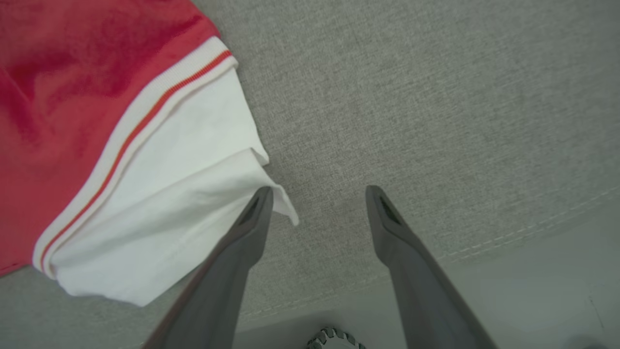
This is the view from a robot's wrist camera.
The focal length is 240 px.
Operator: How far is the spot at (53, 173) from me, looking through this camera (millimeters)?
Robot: Estimated at 122 millimeters.
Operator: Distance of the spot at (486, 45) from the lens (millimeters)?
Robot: 113 millimeters, roughly.
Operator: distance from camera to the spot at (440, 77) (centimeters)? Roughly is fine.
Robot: Maybe 12 centimeters.
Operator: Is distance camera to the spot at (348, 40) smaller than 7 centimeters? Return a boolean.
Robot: False
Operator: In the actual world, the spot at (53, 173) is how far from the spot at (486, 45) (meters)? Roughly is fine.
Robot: It's about 0.23 meters.
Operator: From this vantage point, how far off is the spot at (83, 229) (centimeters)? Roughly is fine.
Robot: Roughly 12 centimeters from the viewpoint.
